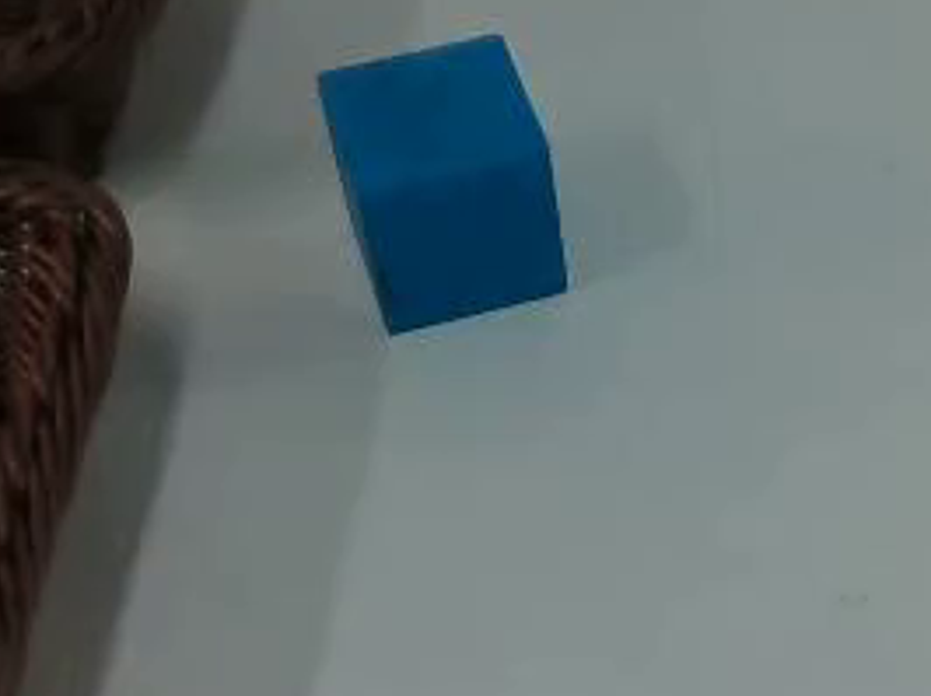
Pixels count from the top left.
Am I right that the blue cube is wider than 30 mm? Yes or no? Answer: Yes
